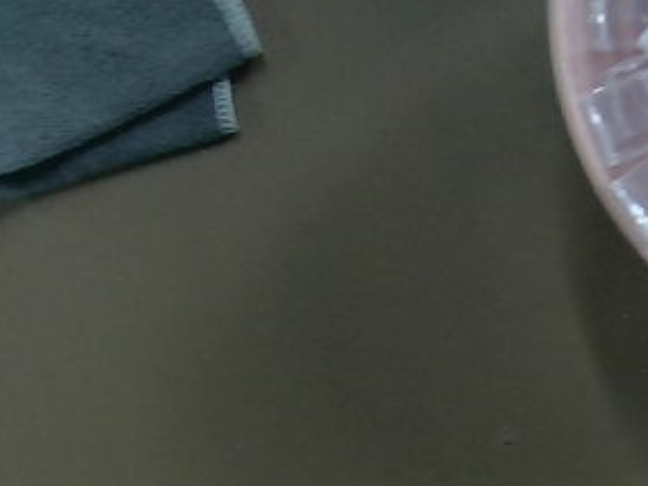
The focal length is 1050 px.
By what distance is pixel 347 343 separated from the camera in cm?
39.3

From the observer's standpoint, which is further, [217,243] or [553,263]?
[217,243]

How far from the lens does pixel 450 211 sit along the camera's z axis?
385 mm

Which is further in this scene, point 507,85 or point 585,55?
point 507,85

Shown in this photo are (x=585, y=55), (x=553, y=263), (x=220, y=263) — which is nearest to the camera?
(x=585, y=55)

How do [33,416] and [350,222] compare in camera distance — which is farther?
[33,416]

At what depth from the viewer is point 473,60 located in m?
0.38

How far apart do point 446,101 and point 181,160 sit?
10.2 cm

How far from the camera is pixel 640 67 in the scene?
0.984 ft

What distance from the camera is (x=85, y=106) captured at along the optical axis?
40.6cm

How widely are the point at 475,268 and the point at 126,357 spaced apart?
13.9 centimetres

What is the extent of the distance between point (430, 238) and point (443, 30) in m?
0.07

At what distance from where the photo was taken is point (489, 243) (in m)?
0.38

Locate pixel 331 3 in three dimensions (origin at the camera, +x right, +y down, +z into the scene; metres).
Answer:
(0.004, -0.087, 0.397)

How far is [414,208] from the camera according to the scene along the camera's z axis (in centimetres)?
38.8

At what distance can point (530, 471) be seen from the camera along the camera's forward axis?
376mm

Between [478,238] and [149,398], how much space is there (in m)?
0.14

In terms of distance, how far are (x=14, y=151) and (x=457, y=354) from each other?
0.590ft

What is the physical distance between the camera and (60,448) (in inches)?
16.54

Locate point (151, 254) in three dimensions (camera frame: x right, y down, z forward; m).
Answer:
(-0.065, 0.005, 0.412)

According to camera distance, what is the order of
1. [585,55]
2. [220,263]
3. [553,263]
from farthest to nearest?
1. [220,263]
2. [553,263]
3. [585,55]

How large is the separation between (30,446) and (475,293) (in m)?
0.19

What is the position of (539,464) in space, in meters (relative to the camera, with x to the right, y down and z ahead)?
(0.079, 0.081, 0.375)
